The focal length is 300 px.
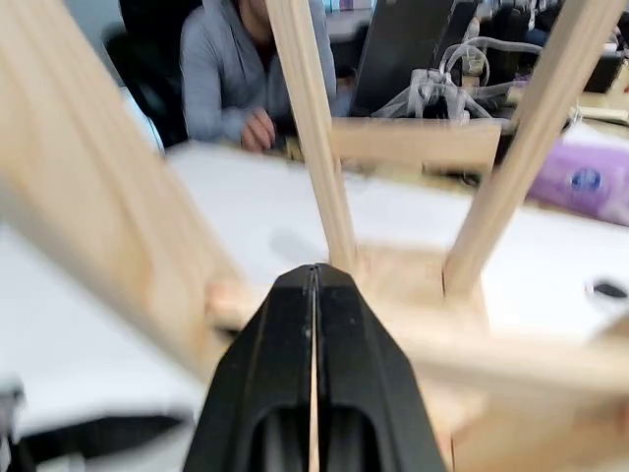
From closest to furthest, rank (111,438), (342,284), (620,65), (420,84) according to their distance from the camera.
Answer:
(342,284) < (111,438) < (420,84) < (620,65)

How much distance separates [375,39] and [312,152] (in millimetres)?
510

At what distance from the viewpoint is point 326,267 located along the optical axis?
0.090 metres

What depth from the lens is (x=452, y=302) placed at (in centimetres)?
26.1

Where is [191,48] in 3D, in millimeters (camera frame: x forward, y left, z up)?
(823, 340, 563)

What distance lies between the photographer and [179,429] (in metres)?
0.165

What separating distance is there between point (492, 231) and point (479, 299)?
0.244 ft

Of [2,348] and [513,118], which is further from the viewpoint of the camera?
[2,348]

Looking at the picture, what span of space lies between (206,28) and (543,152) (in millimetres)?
950

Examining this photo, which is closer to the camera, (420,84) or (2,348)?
(2,348)

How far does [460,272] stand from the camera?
25.0cm

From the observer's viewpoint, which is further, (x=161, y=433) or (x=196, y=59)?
(x=196, y=59)

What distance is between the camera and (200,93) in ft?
2.713

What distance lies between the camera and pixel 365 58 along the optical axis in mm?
587

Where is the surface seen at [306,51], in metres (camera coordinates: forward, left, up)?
(0.178, 0.005, 0.120)

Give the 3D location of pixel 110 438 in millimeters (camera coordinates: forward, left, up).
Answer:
(158, 108, -98)

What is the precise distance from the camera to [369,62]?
0.600 metres

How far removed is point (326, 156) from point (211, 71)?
0.824 metres

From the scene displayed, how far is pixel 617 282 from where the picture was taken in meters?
0.273

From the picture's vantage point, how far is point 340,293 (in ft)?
0.244

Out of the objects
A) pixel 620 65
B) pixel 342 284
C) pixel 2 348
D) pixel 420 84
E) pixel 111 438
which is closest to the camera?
pixel 342 284

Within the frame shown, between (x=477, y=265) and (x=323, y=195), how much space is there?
0.136 meters

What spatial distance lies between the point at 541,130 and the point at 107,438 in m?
0.294
